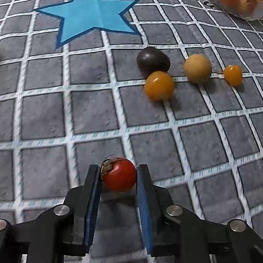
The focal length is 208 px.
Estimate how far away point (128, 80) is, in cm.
17.4
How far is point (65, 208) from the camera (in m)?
0.079
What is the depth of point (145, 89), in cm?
16.0
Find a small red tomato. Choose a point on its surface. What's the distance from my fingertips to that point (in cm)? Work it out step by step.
Where the fingertips would meet: pixel (118, 171), depth ≈ 13.1 cm
Small red tomato: pixel (119, 174), depth ≈ 11.0 cm
Ahead = object depth - fingertip depth = 11.0 - 13.1 = -2.1 cm
Right of the fingertips ≈ 0.0 cm
Down from the fingertips ≈ -0.4 cm
Distance = √(ahead² + right² + down²) = √((-2.1)² + 0.0² + (-0.4)²) = 2.1 cm
